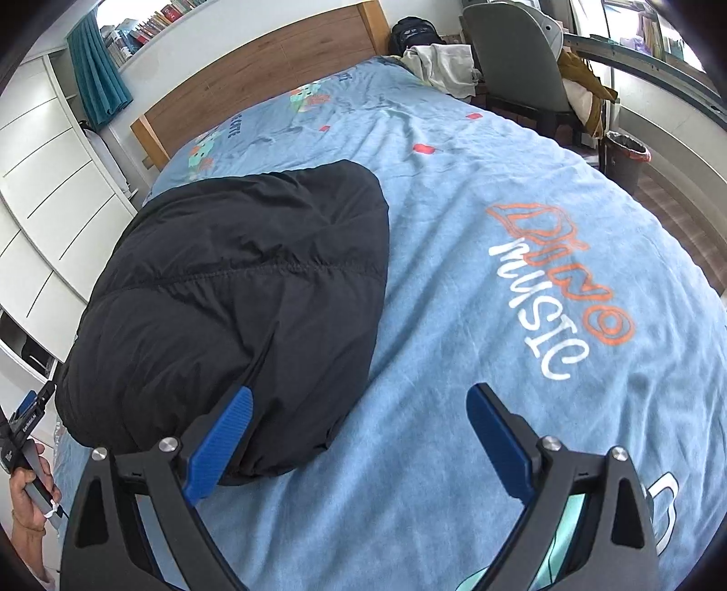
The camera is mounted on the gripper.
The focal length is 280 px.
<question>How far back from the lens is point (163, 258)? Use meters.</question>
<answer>0.212 meters.</answer>
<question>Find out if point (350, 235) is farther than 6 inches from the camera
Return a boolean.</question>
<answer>True</answer>
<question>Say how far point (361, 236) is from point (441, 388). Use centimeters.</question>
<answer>The distance is about 14.0 centimeters.</answer>
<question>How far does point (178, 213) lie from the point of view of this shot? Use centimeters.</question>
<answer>The camera is 26.3 centimeters from point (178, 213).</answer>
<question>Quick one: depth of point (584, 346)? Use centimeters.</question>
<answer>Close to 16.6 centimeters.</answer>
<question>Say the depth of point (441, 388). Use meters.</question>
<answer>The camera is 0.193 meters from point (441, 388).</answer>
